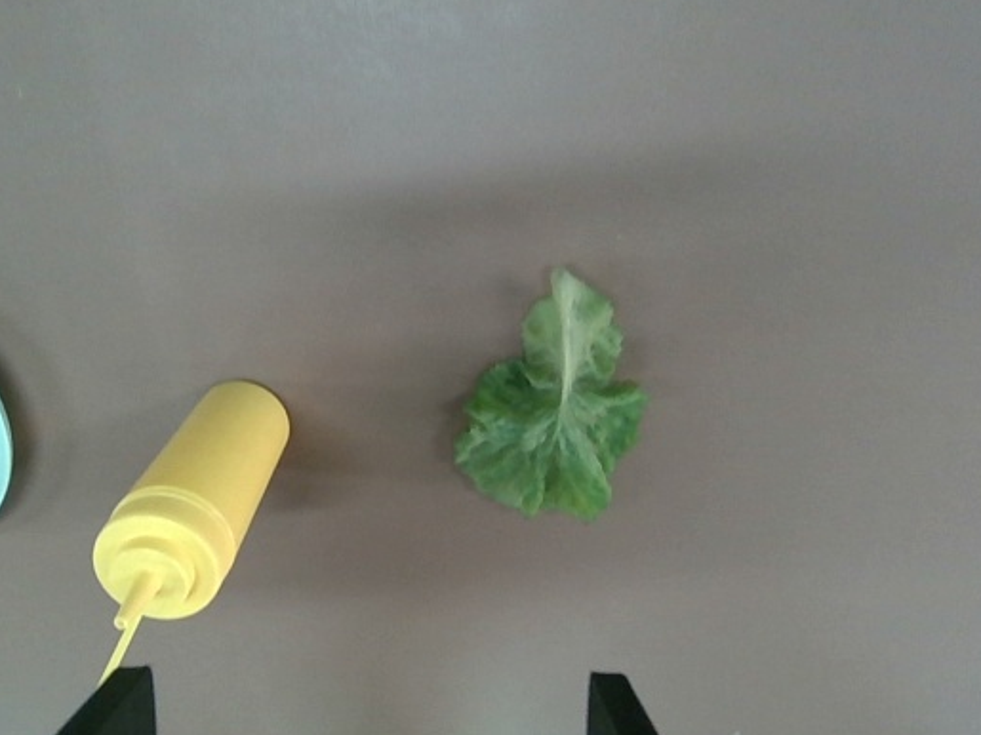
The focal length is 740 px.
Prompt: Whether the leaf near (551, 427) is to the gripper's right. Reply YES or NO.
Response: YES.

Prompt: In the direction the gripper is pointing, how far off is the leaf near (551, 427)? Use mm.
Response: 310 millimetres.

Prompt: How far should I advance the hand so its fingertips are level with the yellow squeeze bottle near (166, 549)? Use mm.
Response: 169 millimetres.

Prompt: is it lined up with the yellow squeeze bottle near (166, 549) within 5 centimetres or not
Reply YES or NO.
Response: NO.

